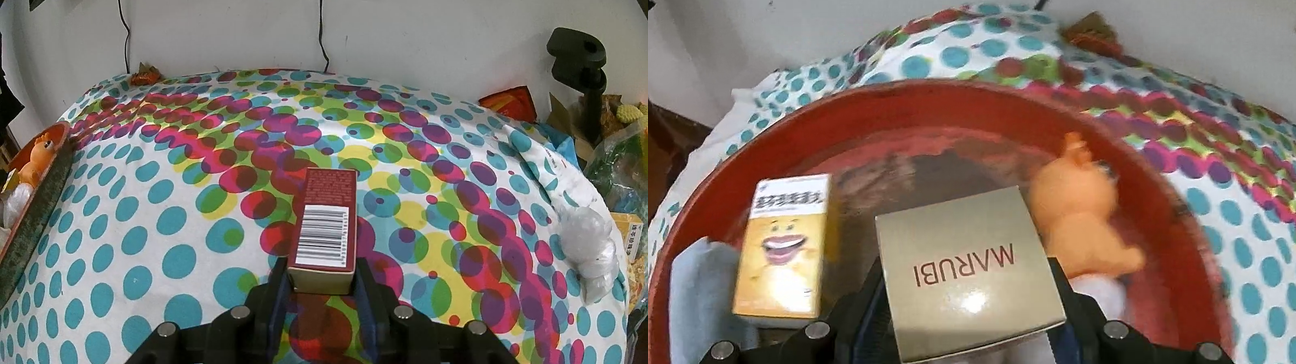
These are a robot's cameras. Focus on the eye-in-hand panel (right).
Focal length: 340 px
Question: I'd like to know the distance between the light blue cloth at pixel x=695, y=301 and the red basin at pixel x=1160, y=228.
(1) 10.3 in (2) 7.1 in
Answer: 1

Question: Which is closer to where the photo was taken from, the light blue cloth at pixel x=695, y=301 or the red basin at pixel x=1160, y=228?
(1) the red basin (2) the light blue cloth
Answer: 2

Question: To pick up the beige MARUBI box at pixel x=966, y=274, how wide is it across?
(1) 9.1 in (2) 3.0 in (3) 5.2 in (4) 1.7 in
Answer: 4

